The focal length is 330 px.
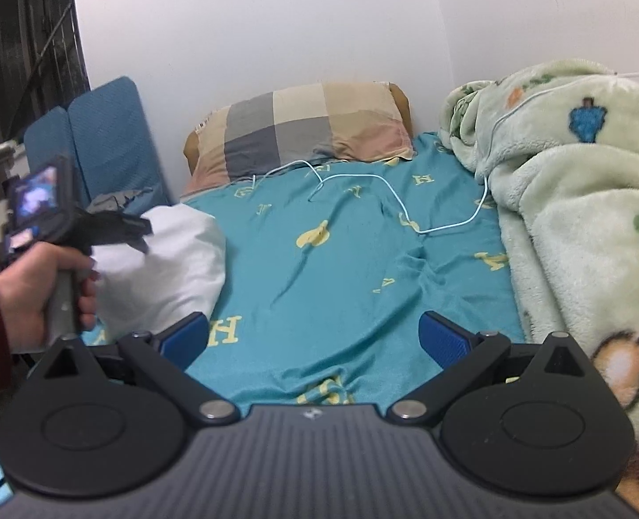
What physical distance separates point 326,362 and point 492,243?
11.19 inches

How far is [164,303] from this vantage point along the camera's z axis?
0.36 m

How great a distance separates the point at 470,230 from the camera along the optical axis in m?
0.45

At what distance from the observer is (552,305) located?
0.21 meters

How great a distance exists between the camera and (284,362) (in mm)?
299

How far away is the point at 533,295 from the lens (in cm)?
24.0

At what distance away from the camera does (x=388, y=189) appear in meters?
0.66

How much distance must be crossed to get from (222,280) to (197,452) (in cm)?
39.8

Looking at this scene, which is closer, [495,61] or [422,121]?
[495,61]

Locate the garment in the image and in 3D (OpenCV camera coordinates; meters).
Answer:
[167,262], at (-0.200, 0.007, 0.402)

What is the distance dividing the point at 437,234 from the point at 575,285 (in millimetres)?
309

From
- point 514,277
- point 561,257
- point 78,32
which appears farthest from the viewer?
point 78,32

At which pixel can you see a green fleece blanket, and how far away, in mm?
(574, 210), 200 mm

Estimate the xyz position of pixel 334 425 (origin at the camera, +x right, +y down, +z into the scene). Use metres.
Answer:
(0.003, 0.031, 0.055)

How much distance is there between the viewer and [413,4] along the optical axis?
980 millimetres

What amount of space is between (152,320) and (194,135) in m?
0.97

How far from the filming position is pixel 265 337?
13.41 inches

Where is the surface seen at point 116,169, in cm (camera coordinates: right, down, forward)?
(-86.7, -36.9, 117.3)

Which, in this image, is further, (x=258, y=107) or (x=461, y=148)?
(x=258, y=107)
